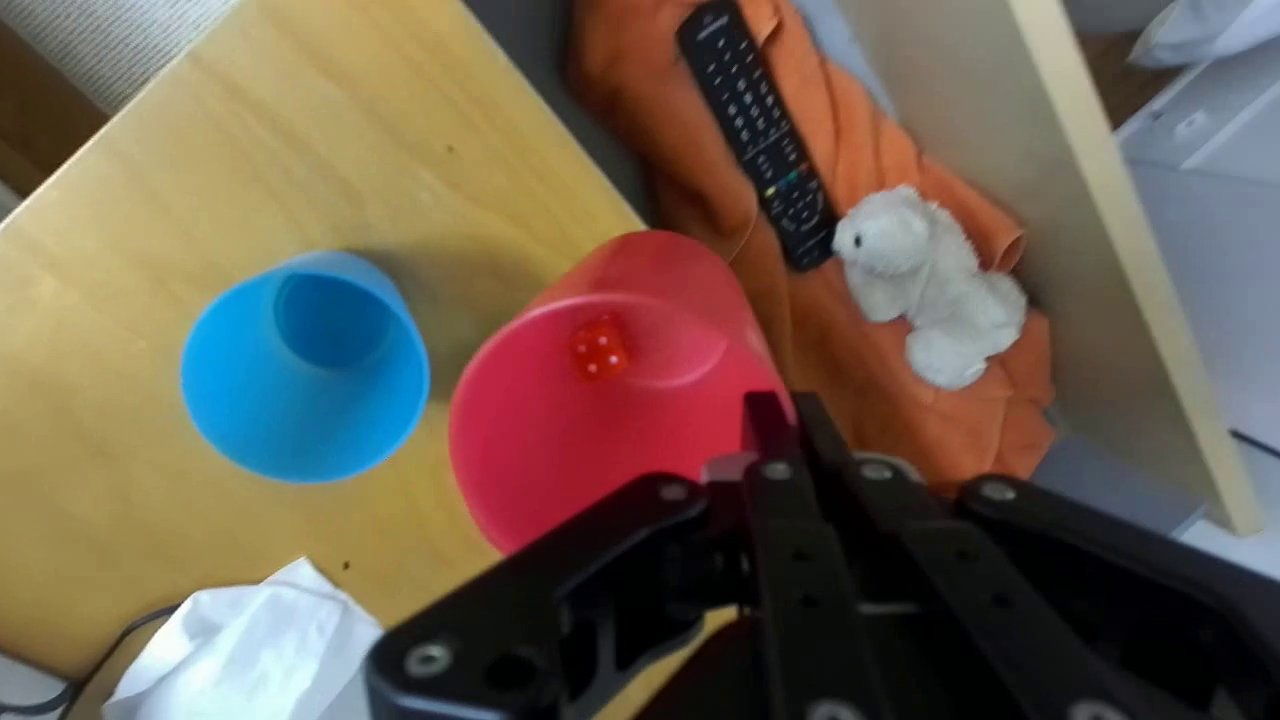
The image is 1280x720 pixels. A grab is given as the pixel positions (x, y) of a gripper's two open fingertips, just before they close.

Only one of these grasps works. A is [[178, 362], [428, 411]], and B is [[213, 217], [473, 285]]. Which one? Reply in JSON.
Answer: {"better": "A", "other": "slips"}

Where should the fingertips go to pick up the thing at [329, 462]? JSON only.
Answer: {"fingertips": [[181, 319], [437, 390]]}

